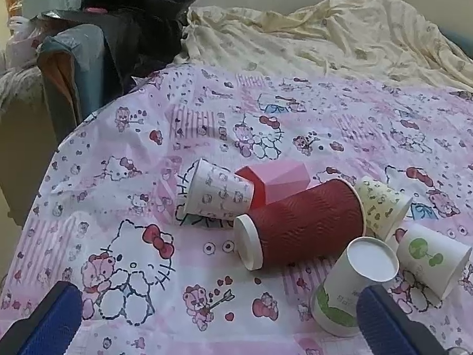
### In a horizontally flipped copy of this image, which side of the red ribbed cup near (301, 224) would the white green-dot cup near (431, 258) be on, right or left?
(A) right
(B) left
(B) left

### The yellow patterned cup near (383, 203) lands on which side, left or right, if the image is flipped top-to-bottom?
(A) right
(B) left
(A) right

### If the gripper drifted off the red ribbed cup near (301, 224) and ended up over the small white printed cup near (217, 195), which way did it drift, right or left?
(A) left
(B) right
(A) left

### If crop_x is updated from the small white printed cup near (217, 195)'s center x to the white green-dot cup near (431, 258)'s center x, does the crop move toward the right or left?
(A) left
(B) right
(B) right

### To look directly at the yellow patterned cup near (383, 203), should a person sharing the camera's viewpoint turn right or left?
(A) right
(B) left
(A) right

